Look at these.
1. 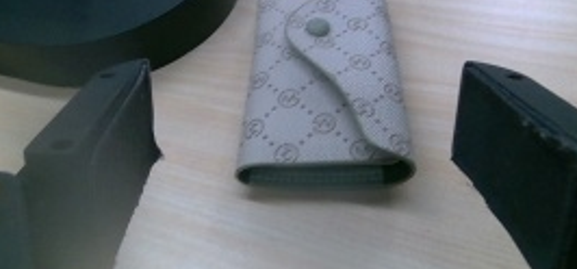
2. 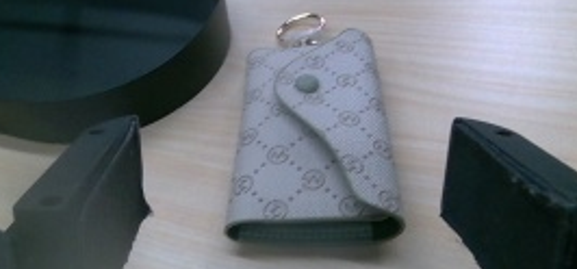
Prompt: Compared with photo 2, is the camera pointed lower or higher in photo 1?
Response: lower

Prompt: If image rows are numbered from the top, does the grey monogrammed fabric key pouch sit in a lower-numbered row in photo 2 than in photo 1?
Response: no

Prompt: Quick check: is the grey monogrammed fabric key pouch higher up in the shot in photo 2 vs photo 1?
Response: no

